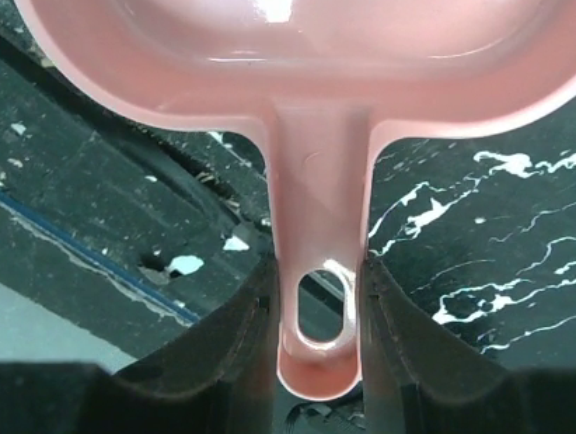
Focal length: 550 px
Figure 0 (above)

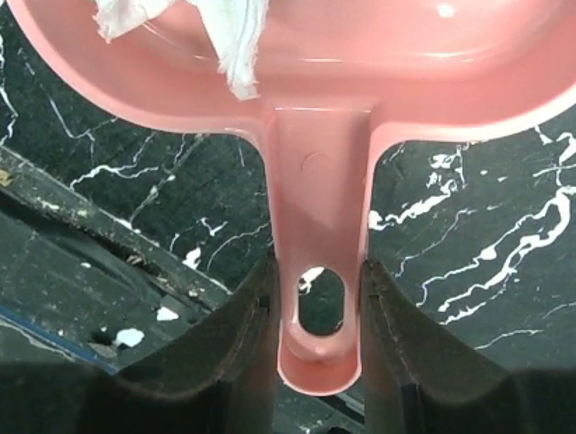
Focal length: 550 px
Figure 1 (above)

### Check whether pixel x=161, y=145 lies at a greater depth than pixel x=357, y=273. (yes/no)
yes

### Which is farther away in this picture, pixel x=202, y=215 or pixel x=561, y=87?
pixel x=202, y=215

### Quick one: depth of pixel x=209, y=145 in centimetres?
22.5 cm

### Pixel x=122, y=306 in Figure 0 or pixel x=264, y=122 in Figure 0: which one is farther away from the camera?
pixel x=122, y=306 in Figure 0

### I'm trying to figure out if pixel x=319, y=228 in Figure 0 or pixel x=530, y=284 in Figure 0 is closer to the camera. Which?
pixel x=319, y=228 in Figure 0

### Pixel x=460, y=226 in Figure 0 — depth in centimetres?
21.7 cm

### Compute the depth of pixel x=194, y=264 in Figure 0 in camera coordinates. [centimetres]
26.2 cm

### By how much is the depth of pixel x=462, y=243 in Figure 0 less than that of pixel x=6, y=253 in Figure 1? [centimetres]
5.4 cm

